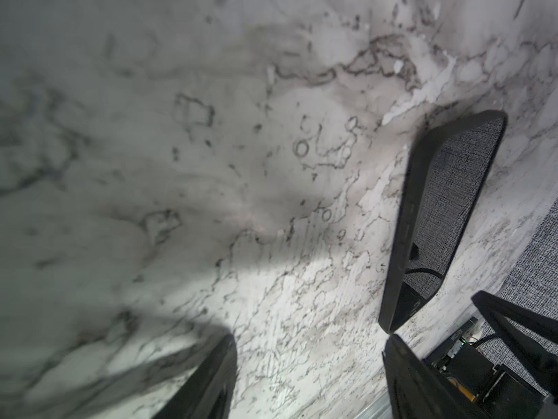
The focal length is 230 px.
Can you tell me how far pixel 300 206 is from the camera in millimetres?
88

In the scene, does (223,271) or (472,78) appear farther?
(472,78)

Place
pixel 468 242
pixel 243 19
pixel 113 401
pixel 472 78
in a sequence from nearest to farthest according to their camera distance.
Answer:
pixel 243 19
pixel 113 401
pixel 472 78
pixel 468 242

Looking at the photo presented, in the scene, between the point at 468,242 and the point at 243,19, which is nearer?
the point at 243,19

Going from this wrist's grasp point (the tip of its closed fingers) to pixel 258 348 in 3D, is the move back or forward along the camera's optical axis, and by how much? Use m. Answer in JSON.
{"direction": "forward", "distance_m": 0.019}

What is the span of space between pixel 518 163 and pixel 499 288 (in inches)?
18.71

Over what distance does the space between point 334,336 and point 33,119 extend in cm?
15.6

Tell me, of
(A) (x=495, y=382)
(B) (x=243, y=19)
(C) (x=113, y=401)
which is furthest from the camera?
(A) (x=495, y=382)

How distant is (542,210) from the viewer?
1.236ft

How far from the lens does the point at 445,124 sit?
0.355 feet

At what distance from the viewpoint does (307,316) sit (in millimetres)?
121

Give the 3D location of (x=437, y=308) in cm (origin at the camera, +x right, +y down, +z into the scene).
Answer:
(19.0, 11.1, 25.6)

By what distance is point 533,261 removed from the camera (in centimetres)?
49.1

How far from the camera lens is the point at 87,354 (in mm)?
72

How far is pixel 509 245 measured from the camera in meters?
0.343

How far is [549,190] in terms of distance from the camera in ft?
1.093

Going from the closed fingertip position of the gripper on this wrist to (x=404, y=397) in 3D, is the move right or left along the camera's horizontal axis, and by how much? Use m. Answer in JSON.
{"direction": "right", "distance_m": 0.030}

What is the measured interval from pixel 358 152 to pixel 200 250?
67 mm

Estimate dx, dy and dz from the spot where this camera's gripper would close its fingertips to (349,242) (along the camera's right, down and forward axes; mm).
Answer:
(24, -38, 20)

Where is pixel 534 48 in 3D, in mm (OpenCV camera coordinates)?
(155, -92, 125)

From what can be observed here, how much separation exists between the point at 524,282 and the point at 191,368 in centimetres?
77.8

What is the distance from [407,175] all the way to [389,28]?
6.3 cm

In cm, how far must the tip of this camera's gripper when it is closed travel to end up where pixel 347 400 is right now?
17.9

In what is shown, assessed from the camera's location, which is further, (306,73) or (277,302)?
(277,302)

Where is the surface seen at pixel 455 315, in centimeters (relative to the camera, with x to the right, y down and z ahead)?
(28.0, 15.7, 33.5)

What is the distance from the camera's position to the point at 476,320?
0.432 meters

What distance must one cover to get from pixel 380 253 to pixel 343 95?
0.091 meters
